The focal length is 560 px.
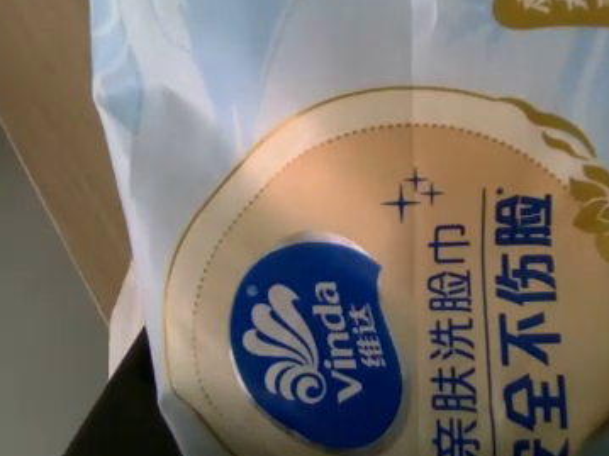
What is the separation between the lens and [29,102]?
1.408 ft

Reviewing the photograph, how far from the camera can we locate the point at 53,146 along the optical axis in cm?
40.3

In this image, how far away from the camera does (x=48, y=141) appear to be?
1.330 feet

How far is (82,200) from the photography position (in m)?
0.37
